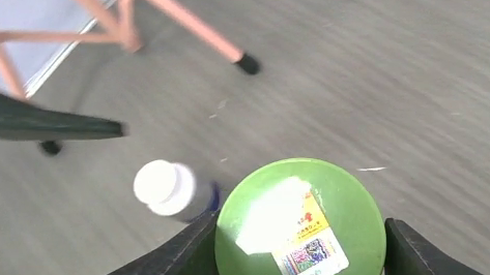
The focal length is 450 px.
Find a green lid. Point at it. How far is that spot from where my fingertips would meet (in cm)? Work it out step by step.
Where the fingertips would meet: pixel (301, 226), depth: about 14.9 cm
Green lid: pixel (300, 228), depth: about 12.5 cm
Ahead = object depth - fingertip depth = 12.5 - 14.9 = -2.4 cm
Right of the fingertips: about 0.0 cm
Down from the fingertips: about -0.2 cm
Distance = sqrt(ahead^2 + right^2 + down^2) = sqrt((-2.4)^2 + 0.0^2 + (-0.2)^2) = 2.4 cm
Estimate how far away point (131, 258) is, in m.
0.480
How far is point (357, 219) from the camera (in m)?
0.125
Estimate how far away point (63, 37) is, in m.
0.495
